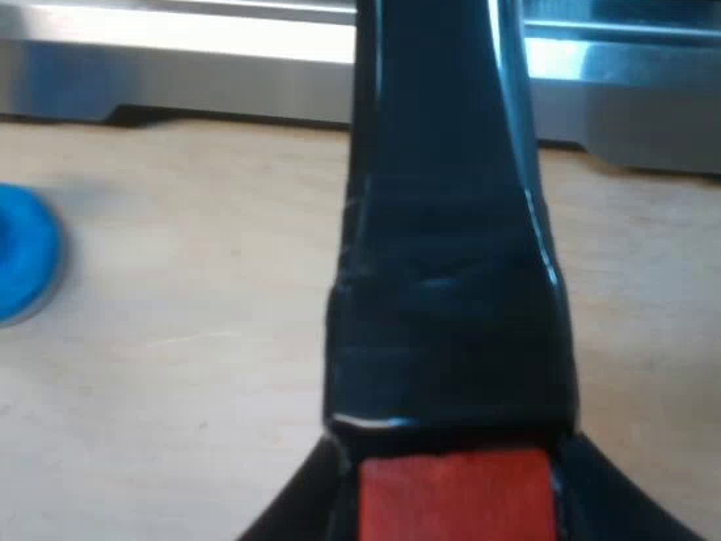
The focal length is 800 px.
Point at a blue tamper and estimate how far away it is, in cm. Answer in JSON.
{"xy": [20, 252], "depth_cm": 26.3}
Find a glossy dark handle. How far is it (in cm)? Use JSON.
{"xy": [446, 206], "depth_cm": 8.8}
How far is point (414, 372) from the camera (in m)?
0.082
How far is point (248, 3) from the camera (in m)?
0.243
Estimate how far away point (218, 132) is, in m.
0.294
